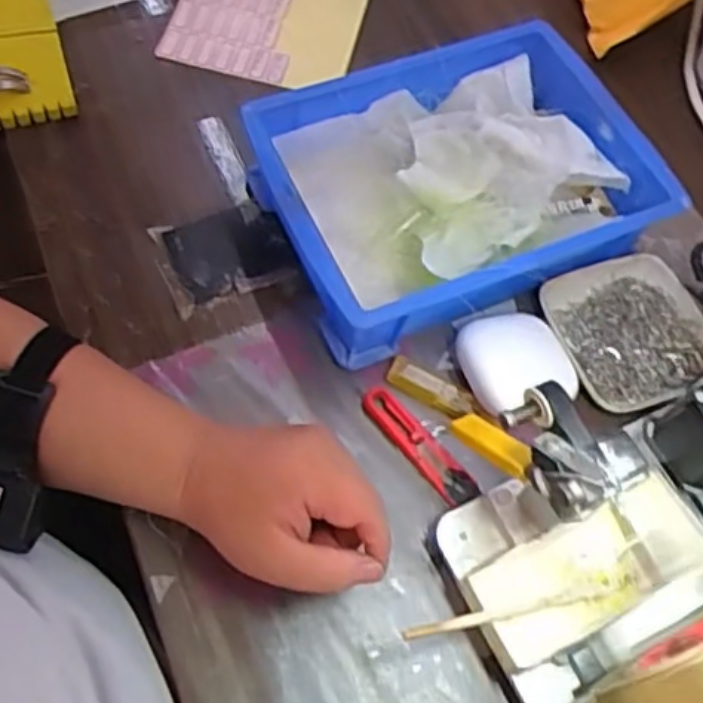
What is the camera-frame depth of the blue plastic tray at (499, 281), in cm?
56.9
